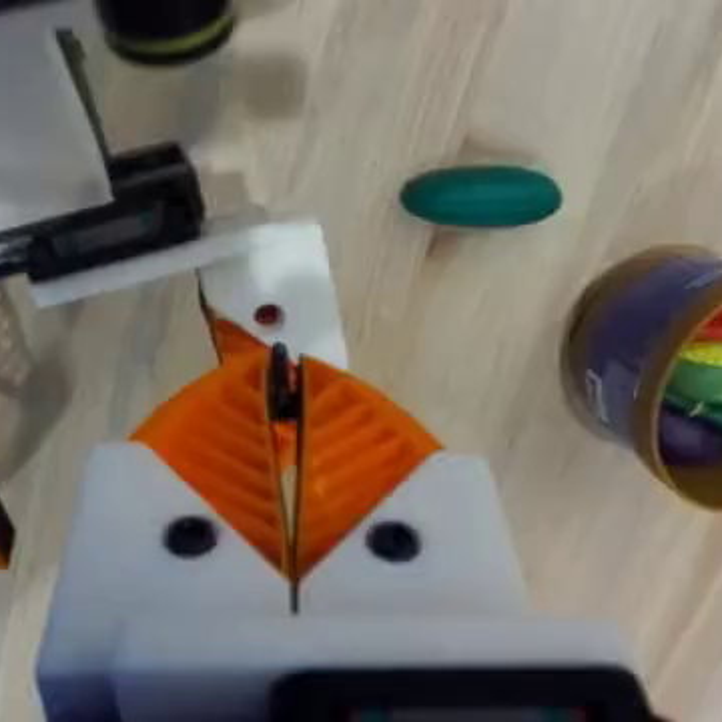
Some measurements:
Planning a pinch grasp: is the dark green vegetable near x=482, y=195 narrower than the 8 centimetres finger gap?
yes
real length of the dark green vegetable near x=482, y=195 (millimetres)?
about 90 millimetres
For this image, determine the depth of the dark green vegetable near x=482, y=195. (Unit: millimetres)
about 398 millimetres
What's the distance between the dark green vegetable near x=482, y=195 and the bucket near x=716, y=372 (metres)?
about 0.155 metres
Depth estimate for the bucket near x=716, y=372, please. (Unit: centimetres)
about 38.9 centimetres
